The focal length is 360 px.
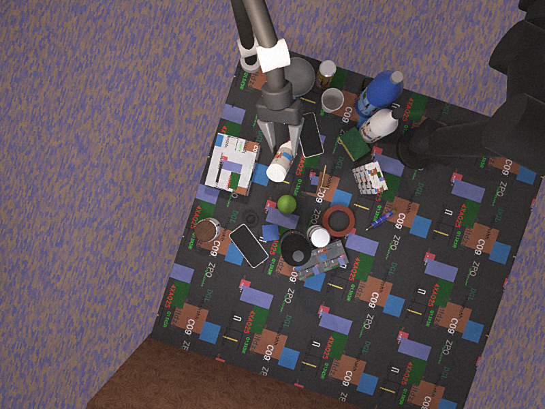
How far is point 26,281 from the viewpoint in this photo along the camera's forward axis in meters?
2.03

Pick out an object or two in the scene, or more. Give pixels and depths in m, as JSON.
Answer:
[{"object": "card", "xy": [310, 180], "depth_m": 1.281}, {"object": "bottle", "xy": [381, 124], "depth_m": 1.063}, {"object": "box", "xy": [323, 260], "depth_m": 1.243}]

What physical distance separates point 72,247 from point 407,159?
5.896 ft

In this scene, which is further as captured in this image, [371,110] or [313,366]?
[313,366]

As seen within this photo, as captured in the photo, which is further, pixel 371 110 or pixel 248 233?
pixel 248 233

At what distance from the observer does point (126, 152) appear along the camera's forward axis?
2.01m

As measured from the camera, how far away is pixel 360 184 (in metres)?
1.24

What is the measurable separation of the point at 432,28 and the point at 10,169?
244.7 centimetres

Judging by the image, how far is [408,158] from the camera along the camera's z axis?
1243 millimetres

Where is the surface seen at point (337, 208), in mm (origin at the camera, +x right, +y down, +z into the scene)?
(225, 13, 1259)

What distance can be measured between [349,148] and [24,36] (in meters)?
1.93

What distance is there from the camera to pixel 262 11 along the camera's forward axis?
726 millimetres

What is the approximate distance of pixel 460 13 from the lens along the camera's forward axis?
1.98 m

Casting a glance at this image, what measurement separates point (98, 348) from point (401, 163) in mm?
1873

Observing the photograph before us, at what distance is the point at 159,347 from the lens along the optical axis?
125.6 centimetres

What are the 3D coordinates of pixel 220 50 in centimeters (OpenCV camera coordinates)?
(-28.5, -84.1, 199.2)

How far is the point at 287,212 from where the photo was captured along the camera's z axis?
123.5 cm

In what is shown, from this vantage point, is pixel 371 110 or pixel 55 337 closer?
pixel 371 110
